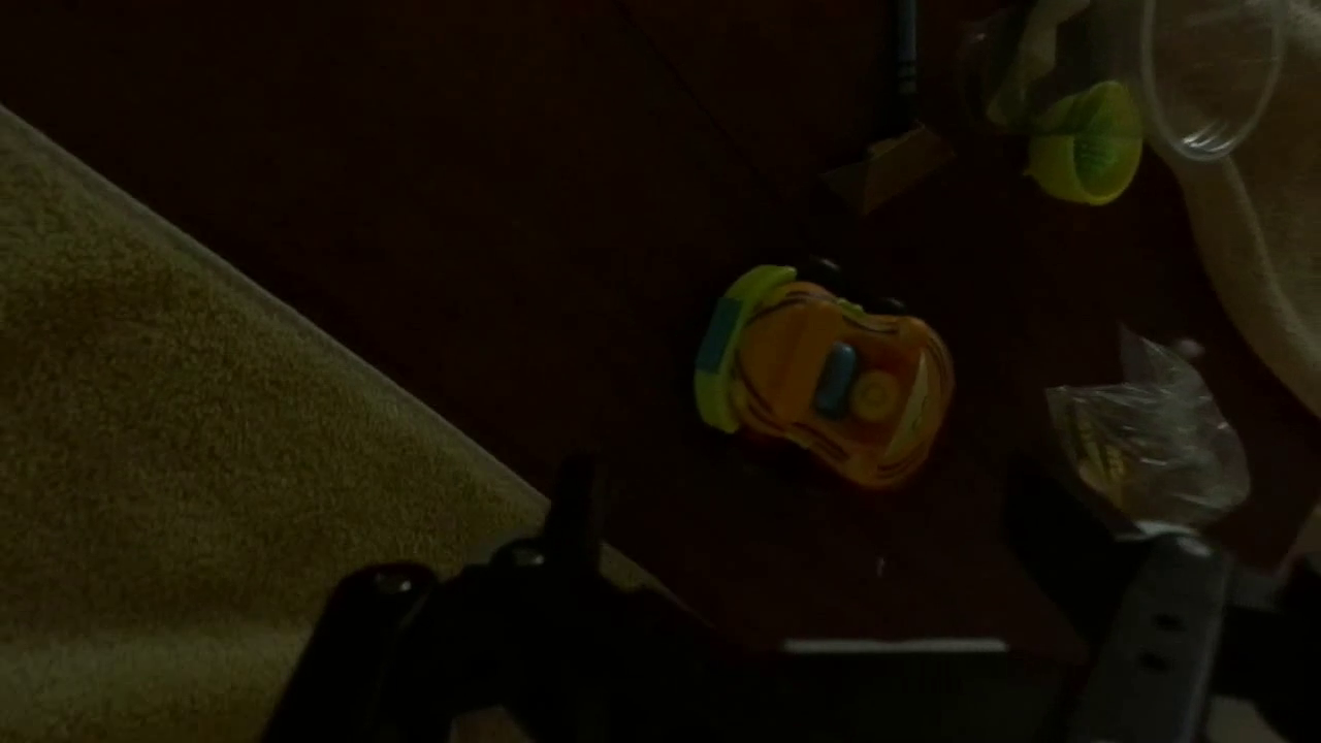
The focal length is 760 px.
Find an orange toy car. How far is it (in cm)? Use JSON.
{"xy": [814, 378], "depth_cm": 28.8}
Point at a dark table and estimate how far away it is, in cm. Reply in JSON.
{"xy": [443, 205], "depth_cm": 27.2}
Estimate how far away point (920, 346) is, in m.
0.28
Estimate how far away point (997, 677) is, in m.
0.09
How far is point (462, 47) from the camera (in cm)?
26.6
